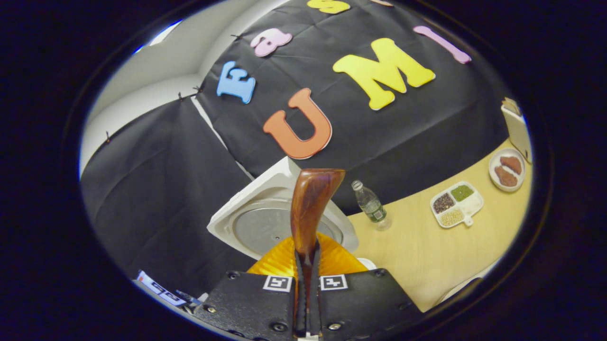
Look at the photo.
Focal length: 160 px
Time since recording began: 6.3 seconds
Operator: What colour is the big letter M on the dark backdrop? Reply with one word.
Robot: Yellow
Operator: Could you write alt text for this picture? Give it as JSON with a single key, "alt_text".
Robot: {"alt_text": "Fisheye view from a gripper holding a brown wooden-looking object, with a bottle and dishes of food on a table and colourful letters on a black backdrop."}
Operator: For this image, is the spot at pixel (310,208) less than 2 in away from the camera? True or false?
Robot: false
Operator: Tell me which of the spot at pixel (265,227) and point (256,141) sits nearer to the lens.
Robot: the spot at pixel (265,227)
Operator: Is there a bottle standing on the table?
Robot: Yes, a clear bottle is standing on the table.
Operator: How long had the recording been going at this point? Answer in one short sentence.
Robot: The recording had been going for 6.3 seconds.
